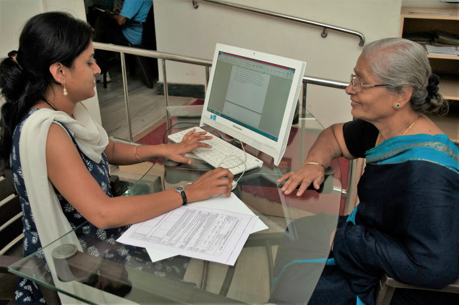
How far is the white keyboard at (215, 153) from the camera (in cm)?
144.3
